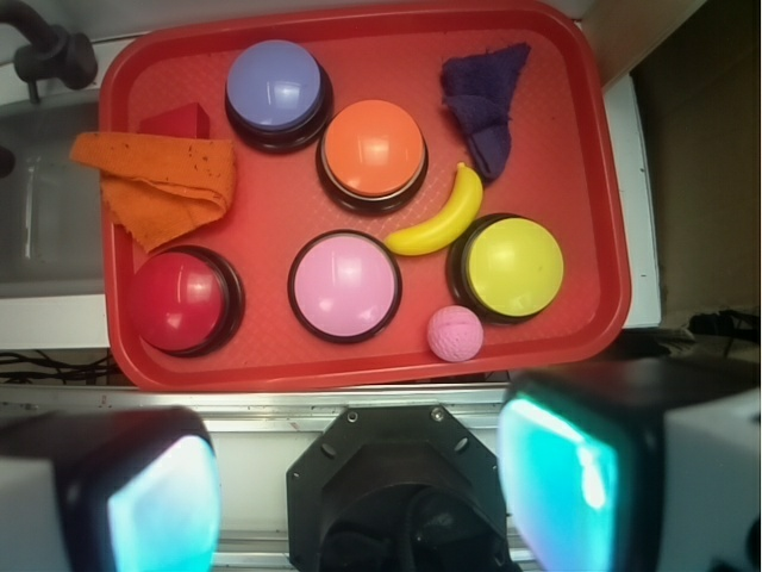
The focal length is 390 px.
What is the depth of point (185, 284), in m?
0.273
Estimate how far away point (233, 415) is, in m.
0.293
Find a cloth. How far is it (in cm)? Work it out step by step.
Location: (480, 82)
Edges: (444, 99), (508, 112)
Size in pixels = sqrt((508 - 444)^2 + (112 - 99)^2) = 65 px
Physical size: about 5.2 cm
Distance from the camera = focal length * physical size / size in pixels = 390 * 5.2 / 65 = 31.2 cm
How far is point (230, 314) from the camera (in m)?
0.287
